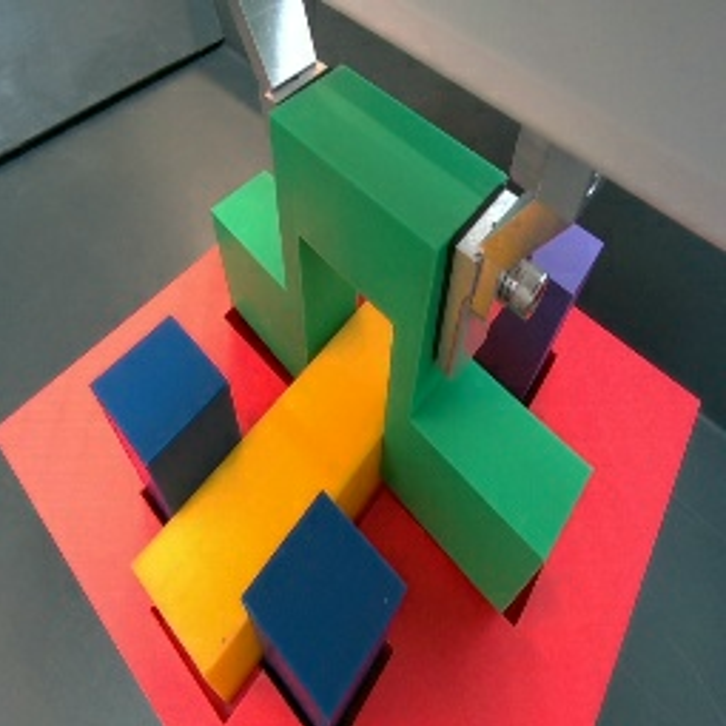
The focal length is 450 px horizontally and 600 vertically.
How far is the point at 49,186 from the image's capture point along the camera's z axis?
32.8 centimetres

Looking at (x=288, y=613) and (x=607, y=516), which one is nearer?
(x=288, y=613)

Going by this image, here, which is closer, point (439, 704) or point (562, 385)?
point (439, 704)

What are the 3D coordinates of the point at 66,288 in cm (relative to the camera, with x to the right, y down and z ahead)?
(-19.5, -3.7, 28.6)

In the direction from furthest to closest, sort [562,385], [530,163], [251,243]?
[562,385] > [251,243] > [530,163]

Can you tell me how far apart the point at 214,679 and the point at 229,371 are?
10.2 cm

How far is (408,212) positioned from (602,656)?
0.14 meters

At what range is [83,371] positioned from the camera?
19.8 cm

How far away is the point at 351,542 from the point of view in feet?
0.38

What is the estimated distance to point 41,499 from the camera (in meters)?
0.17

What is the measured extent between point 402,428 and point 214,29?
411 millimetres

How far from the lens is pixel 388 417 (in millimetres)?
155

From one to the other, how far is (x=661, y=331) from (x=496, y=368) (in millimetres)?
141

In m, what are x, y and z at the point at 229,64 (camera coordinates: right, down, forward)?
(-0.128, -0.215, 0.421)

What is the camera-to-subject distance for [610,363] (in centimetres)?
22.3

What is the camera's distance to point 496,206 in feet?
0.36

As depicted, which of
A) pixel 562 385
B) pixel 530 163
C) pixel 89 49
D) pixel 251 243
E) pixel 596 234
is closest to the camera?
pixel 530 163

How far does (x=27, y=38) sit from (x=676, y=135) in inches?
17.62

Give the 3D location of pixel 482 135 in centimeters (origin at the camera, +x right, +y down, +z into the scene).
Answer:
(7.8, -11.2, 29.3)

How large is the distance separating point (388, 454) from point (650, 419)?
132mm

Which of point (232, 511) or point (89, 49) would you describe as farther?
point (89, 49)

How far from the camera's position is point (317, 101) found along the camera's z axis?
0.13 metres

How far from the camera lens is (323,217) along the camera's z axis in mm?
129
